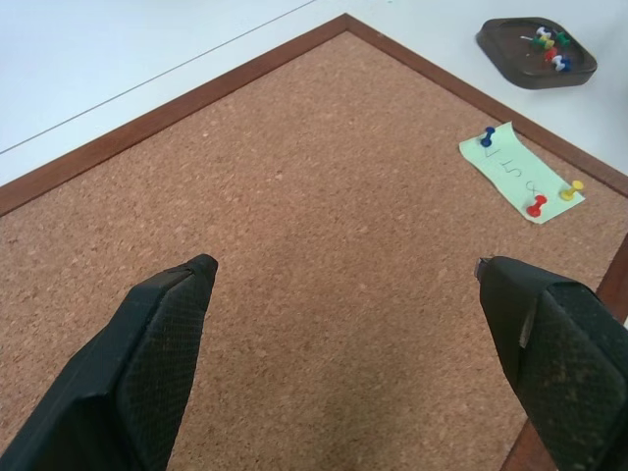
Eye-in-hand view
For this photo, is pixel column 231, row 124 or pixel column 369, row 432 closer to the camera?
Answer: pixel column 369, row 432
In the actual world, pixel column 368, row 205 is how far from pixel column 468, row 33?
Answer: 265 millimetres
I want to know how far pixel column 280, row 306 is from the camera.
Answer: 190 millimetres
